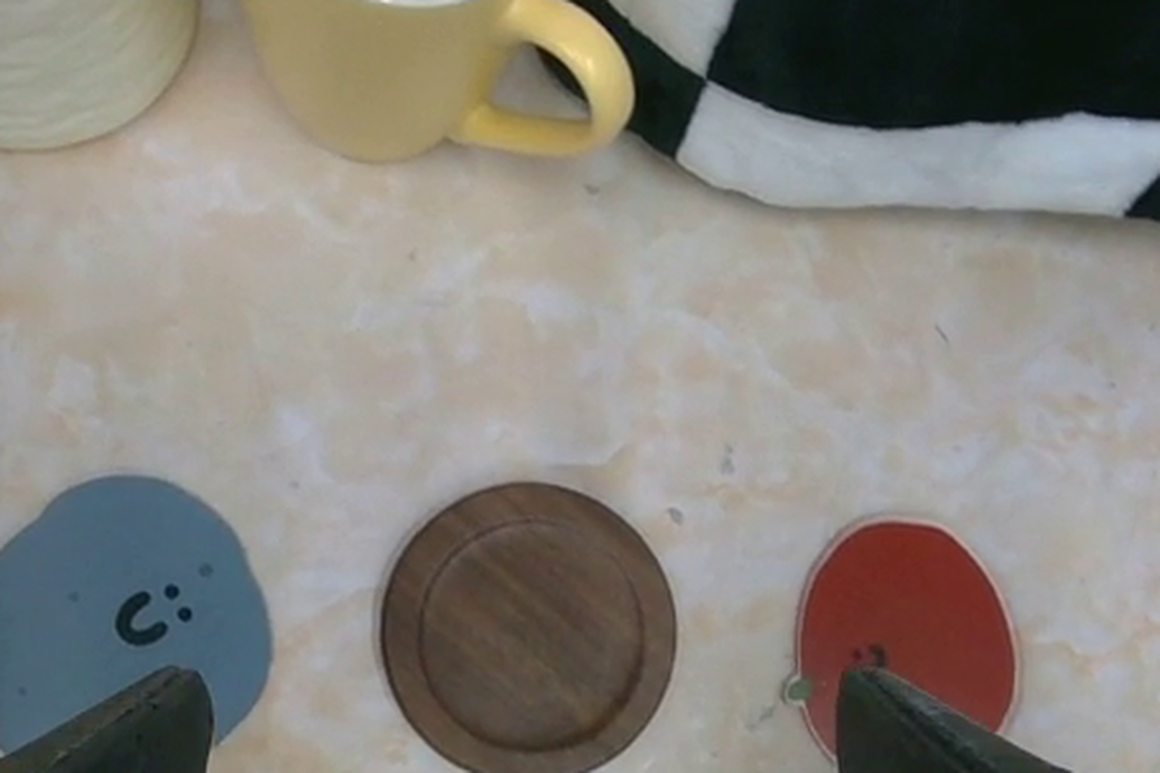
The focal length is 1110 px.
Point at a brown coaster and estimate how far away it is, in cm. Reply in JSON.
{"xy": [526, 611], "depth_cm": 33.1}
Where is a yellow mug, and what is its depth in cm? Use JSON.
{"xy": [391, 19], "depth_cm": 25.0}
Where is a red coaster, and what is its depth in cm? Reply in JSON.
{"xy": [901, 611], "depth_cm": 35.9}
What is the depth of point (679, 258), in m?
0.360
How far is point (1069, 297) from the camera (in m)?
0.385
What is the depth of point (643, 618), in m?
0.337
